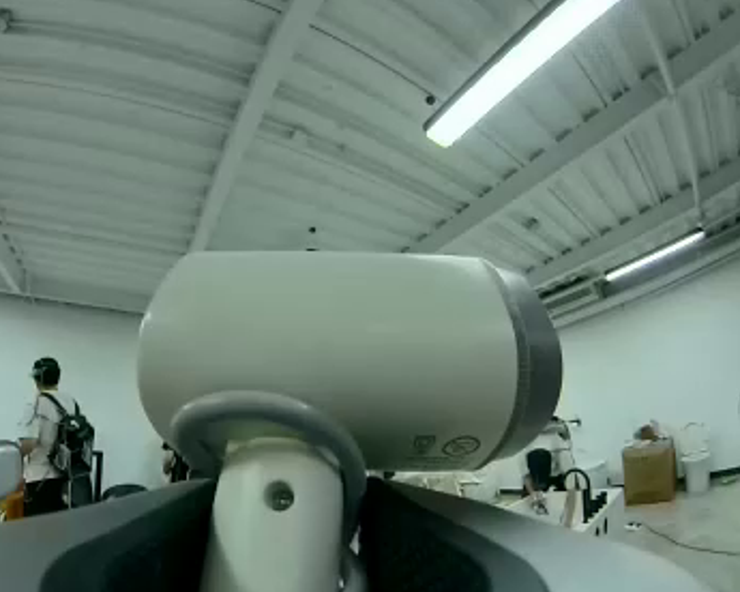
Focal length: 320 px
Which is farther away in this picture, the hair dryer located at [342, 357] or the spot at [505, 172]?
The spot at [505, 172].
The spot at [573, 116] vs the spot at [215, 50]: is the first one nearer the camera? True or false?
False.
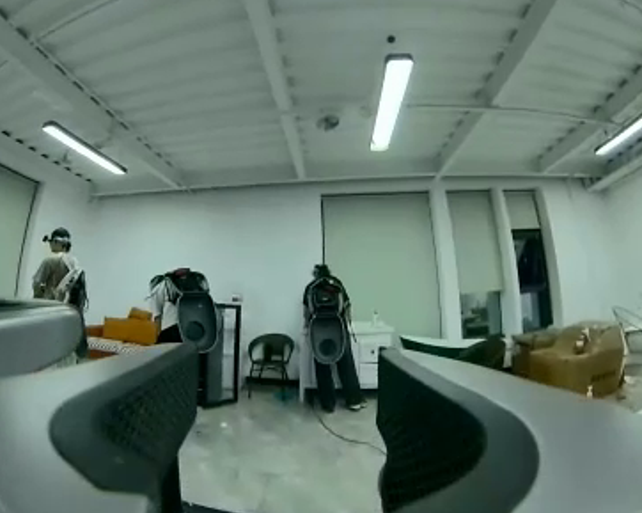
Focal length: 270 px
Which is farther away in this picture, the spot at [263, 219] or the spot at [236, 151]?
The spot at [263, 219].
The spot at [199, 66] vs the spot at [357, 244]: is the first one nearer the camera? True or false?
True.
